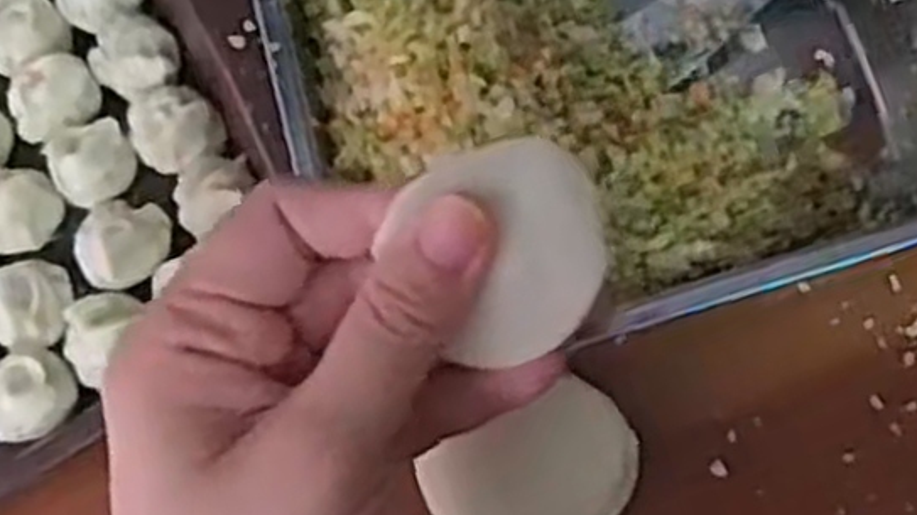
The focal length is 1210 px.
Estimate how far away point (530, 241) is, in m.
0.254
